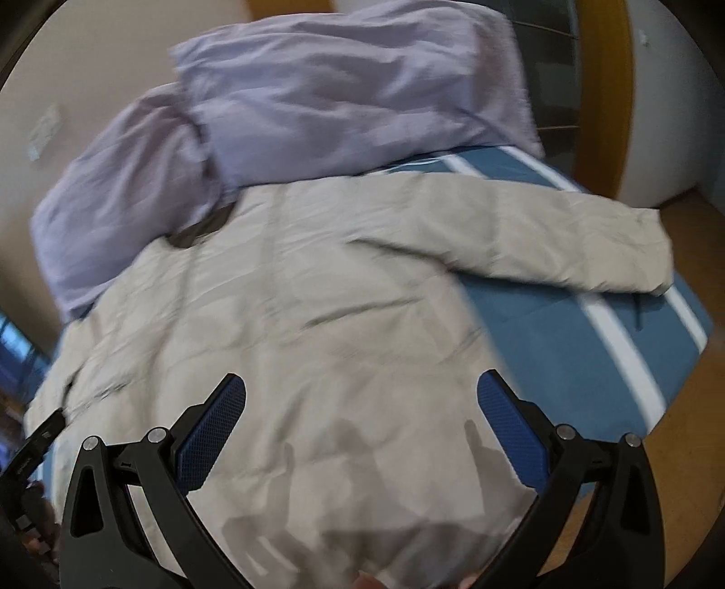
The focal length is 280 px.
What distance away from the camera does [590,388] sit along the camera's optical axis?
0.457 ft

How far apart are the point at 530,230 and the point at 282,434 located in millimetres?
244

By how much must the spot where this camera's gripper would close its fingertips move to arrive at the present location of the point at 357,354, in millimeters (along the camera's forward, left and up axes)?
(50, 4, -2)

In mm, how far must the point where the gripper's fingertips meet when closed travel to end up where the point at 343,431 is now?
44

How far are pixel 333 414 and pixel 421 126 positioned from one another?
1.499ft

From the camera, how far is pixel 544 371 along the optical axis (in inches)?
6.25

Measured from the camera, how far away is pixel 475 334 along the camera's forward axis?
182 mm

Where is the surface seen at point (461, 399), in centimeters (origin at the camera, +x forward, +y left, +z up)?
(15.0, -5.9, -6.2)

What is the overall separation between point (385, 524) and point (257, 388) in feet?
0.378

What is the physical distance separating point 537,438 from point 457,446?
8.2 cm

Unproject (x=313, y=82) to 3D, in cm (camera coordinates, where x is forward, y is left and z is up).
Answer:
(34.6, 7.6, 33.7)

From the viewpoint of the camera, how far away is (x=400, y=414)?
0.149m

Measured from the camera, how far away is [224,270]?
28.5 cm

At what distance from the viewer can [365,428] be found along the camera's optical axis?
0.475 feet

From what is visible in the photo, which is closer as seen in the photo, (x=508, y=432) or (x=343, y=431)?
(x=508, y=432)

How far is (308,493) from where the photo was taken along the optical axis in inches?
4.67

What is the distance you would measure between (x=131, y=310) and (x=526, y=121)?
2.646ft

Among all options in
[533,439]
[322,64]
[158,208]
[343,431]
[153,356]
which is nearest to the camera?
[533,439]

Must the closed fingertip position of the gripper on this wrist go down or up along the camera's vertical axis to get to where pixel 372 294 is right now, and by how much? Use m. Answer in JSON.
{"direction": "up", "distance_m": 0.037}

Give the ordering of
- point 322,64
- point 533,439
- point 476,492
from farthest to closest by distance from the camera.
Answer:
point 322,64 → point 476,492 → point 533,439

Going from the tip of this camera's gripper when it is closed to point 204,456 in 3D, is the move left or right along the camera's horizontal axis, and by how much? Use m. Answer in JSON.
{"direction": "left", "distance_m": 0.051}

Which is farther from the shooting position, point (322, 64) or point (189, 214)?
point (189, 214)

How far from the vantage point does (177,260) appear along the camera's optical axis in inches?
14.80

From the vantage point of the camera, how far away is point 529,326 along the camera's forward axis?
181 millimetres

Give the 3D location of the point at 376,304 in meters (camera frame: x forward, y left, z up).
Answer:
(0.203, -0.011, -0.007)

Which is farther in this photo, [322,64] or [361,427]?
[322,64]

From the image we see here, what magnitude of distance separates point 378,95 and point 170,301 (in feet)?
1.453
